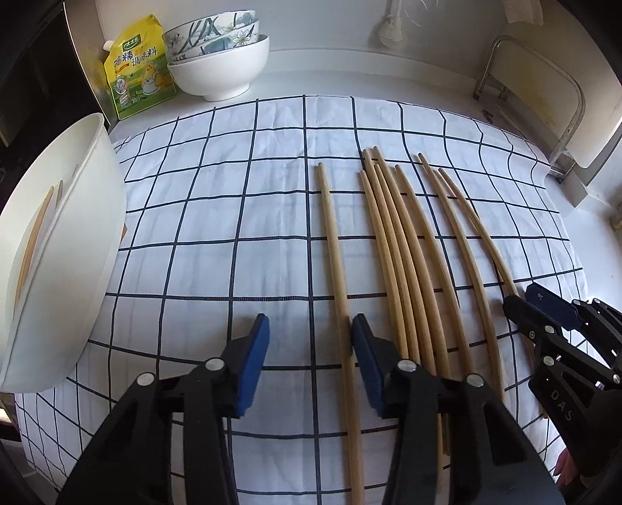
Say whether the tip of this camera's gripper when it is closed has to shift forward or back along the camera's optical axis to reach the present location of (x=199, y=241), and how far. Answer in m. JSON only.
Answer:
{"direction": "forward", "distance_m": 0.020}

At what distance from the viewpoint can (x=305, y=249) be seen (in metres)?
0.148

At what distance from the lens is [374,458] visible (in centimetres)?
9.3

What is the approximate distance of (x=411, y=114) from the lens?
188mm

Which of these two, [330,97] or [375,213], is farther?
[330,97]

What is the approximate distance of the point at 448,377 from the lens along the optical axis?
0.108m

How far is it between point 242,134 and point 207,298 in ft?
0.506

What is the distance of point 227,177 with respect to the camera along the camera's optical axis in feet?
0.579

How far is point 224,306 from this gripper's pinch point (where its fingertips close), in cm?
5.1

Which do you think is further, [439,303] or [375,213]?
[375,213]

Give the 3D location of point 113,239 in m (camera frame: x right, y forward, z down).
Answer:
(-0.147, 0.131, -0.016)

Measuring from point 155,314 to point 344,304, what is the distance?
0.393 feet

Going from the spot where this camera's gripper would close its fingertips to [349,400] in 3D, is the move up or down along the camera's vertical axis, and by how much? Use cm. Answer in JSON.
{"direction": "down", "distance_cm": 3.9}

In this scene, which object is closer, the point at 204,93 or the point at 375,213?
the point at 375,213

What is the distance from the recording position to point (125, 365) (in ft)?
0.364

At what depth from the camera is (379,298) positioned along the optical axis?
0.441 feet

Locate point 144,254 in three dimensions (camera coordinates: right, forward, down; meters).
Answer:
(-0.125, 0.147, -0.004)

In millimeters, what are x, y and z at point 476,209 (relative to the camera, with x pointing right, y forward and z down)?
(144, 166, -44)

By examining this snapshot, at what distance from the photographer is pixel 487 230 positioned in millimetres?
157

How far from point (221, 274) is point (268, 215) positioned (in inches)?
2.03

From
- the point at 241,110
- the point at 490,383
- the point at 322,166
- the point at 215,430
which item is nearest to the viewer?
the point at 215,430

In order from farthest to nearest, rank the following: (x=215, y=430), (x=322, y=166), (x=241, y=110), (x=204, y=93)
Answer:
1. (x=204, y=93)
2. (x=241, y=110)
3. (x=322, y=166)
4. (x=215, y=430)

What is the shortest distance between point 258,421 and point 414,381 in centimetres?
8.6

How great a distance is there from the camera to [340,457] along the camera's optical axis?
9.5 centimetres

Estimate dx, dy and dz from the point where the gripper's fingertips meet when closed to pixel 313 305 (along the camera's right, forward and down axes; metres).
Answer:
(0.002, 0.003, -0.009)

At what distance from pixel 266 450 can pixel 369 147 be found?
239 mm

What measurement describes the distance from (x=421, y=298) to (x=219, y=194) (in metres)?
0.161
